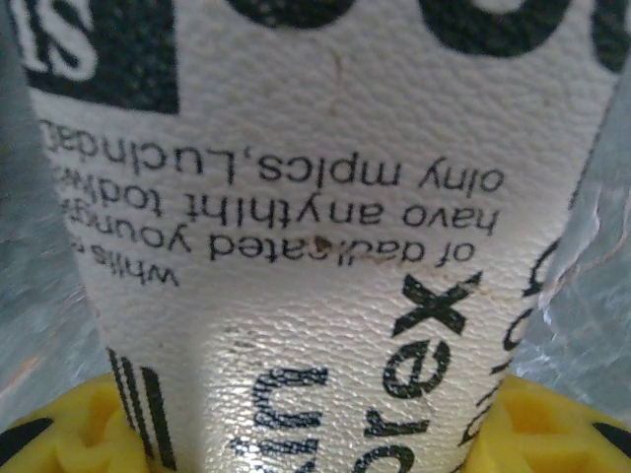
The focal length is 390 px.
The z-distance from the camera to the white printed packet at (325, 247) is 0.045 m.
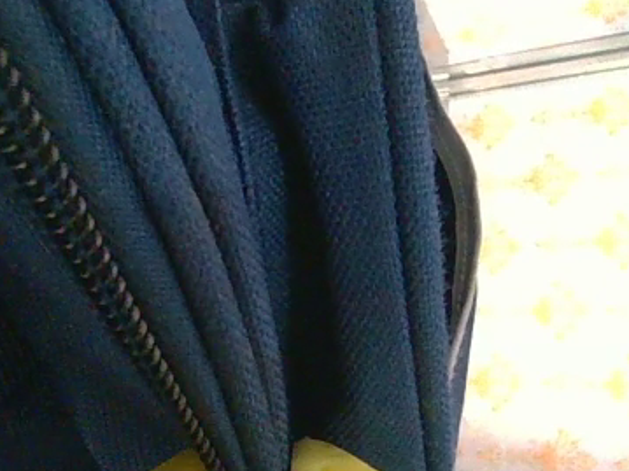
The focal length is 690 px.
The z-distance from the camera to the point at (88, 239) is 0.060 m.
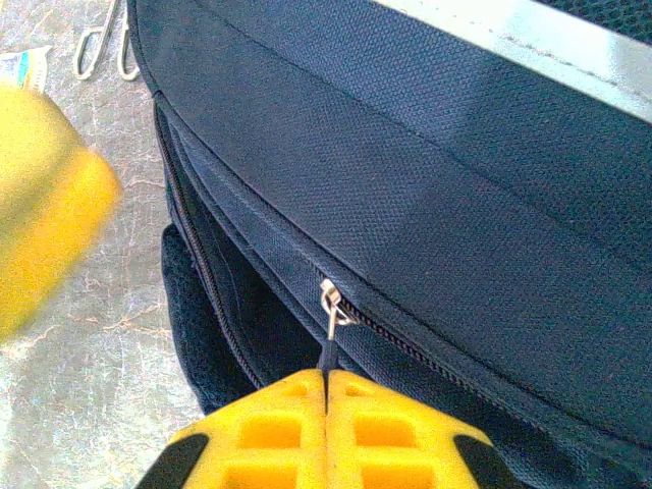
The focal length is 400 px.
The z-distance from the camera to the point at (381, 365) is 0.103 m.
